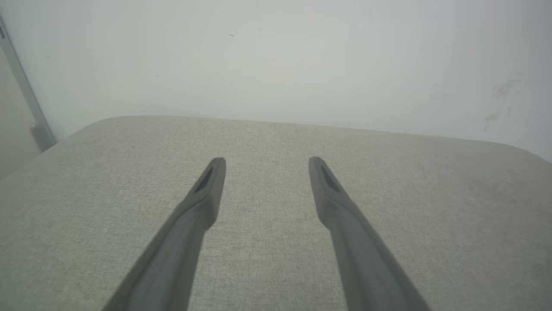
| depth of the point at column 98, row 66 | 59 centimeters |
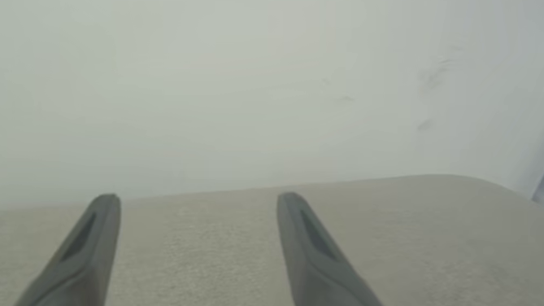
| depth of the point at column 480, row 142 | 92 centimeters |
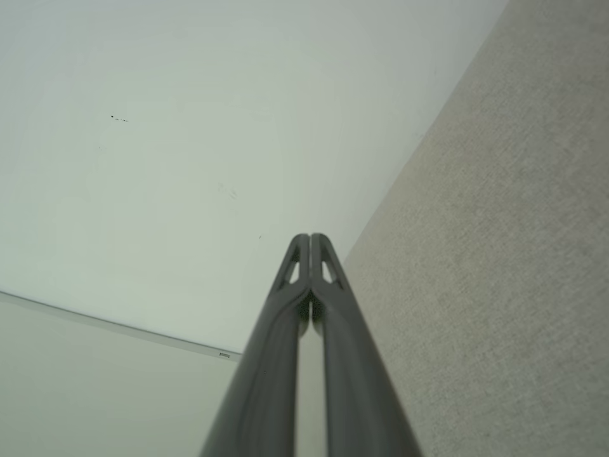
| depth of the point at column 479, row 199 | 24 centimeters |
